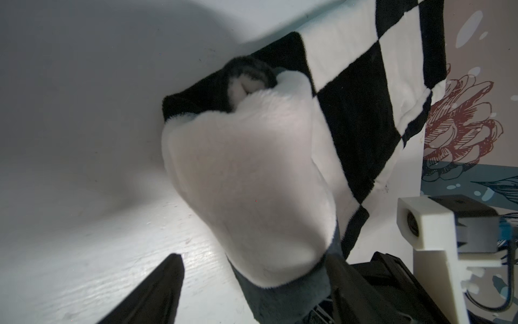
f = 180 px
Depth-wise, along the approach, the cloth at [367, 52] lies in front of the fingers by 20.6 cm.
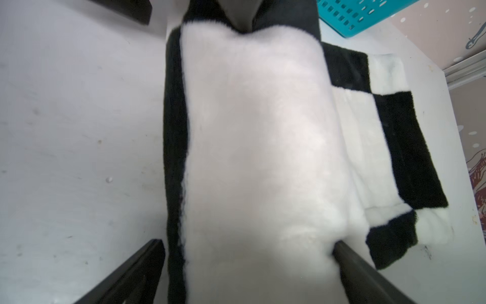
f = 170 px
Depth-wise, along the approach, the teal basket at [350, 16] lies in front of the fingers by 24.3 cm.
